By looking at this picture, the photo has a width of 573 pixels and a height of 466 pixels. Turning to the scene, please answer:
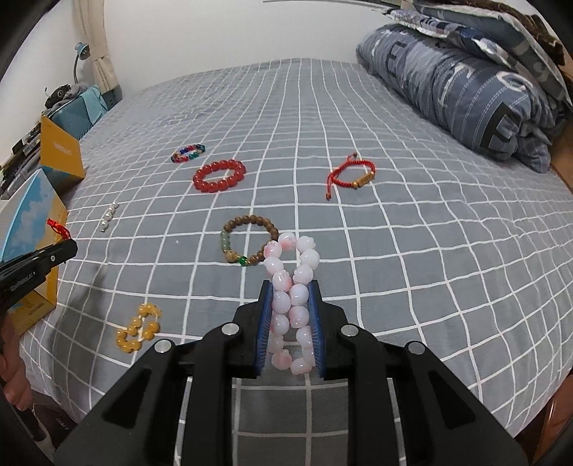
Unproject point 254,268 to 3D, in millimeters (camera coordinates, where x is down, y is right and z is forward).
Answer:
(32, -35, 196)

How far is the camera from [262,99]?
23.67 inches

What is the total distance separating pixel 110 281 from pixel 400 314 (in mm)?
298

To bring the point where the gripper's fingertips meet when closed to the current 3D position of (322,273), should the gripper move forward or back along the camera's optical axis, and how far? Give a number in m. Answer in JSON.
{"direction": "forward", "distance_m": 0.062}

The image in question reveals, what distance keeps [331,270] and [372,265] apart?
0.040m

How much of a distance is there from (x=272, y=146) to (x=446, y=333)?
359 mm

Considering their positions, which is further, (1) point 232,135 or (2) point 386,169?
(1) point 232,135

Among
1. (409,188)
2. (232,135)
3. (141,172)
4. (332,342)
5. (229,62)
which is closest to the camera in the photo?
(332,342)

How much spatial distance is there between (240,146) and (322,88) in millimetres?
513

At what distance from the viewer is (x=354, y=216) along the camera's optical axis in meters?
0.235

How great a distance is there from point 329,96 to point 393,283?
25.27 inches

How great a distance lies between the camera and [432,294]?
0.554 ft

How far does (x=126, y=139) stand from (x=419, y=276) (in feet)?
2.648

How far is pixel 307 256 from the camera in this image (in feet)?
0.417

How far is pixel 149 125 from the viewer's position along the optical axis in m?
0.562

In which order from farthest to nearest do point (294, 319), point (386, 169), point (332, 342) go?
1. point (386, 169)
2. point (294, 319)
3. point (332, 342)

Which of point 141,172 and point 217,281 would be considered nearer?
point 217,281

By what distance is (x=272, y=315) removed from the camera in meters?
0.108

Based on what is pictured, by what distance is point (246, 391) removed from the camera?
4.87 inches

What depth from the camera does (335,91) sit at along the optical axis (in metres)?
0.643

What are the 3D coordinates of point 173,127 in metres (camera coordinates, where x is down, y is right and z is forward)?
(-0.299, -0.336, 0.505)

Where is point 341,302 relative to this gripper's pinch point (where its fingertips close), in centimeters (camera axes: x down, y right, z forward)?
(2.1, 3.9, 4.4)

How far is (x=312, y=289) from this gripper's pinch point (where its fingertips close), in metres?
0.024

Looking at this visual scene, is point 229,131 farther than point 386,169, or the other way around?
point 229,131

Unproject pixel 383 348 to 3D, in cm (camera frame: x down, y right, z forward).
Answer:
(4.0, 3.1, 6.5)

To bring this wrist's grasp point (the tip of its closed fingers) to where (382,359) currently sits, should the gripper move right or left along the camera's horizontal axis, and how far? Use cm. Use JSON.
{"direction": "right", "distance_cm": 2.7}

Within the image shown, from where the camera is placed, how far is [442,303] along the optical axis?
0.162 metres
